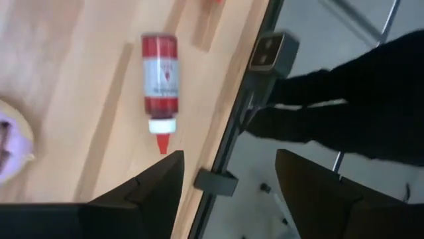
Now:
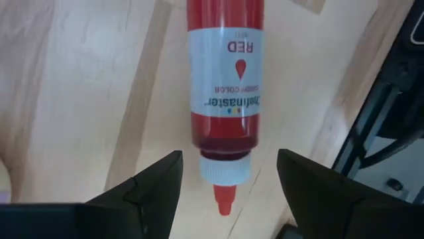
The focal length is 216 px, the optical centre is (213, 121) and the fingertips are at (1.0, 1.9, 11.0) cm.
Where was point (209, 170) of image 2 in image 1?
[153, 125]
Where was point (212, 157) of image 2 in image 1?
[155, 117]
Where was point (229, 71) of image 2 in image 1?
[162, 76]
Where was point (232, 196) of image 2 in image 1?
[167, 141]
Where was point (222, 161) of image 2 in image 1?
[160, 119]
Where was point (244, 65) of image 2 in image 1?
[169, 74]
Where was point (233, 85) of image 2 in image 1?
[164, 83]
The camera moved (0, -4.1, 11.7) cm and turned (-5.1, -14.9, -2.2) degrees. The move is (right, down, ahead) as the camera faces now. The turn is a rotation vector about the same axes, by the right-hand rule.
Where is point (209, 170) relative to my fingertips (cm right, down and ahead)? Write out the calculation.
Same point in image 1: (153, 125)
Lens distortion: small
Without the rotation = (153, 125) rotated by (5.1, 14.9, 2.2) degrees = (211, 105)
Disparity in y = 105 - 170 = -65 px
Pixels from centre = 105 - 121 = -16 px
Depth = (focal length · move down - pixels from centre · move ahead) / disparity = (216 · (-4.1) - (-16) · 11.7) / (-65) = (-885.6 - (-187.2)) / (-65) = -698.4 / (-65) = 10.7 cm
Right of the camera = (x - centre x) · depth / focal length = (209 - 213) · 10.7 / 216 = -0.2 cm
Down from the camera = (y - centre y) · depth / focal length = (170 - 121) · 10.7 / 216 = 2.4 cm
From the fingertips = (right, down, depth) - fingertips = (-0.2, 2.4, 10.7) - (1.0, 1.9, 11.0) = (-1.2, 0.5, -0.3) cm
Would closing now pinch that exact spot? yes
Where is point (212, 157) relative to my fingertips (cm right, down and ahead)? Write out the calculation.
Same point in image 1: (155, 117)
Lens distortion: small
Without the rotation = (155, 117) rotated by (5.1, 14.9, 2.2) degrees = (213, 97)
Disparity in y = 97 - 157 = -60 px
Pixels from centre = 97 - 121 = -24 px
Depth = (focal length · move down - pixels from centre · move ahead) / disparity = (216 · (-4.1) - (-24) · 11.7) / (-60) = (-885.6 - (-280.8)) / (-60) = -604.8 / (-60) = 10.1 cm
Right of the camera = (x - centre x) · depth / focal length = (212 - 213) · 10.1 / 216 = 0.0 cm
Down from the camera = (y - centre y) · depth / focal length = (157 - 121) · 10.1 / 216 = 1.7 cm
From the fingertips = (right, down, depth) - fingertips = (0.0, 1.7, 10.1) - (1.0, 1.9, 11.0) = (-1.0, -0.2, -0.9) cm
Would closing now pinch that exact spot? yes
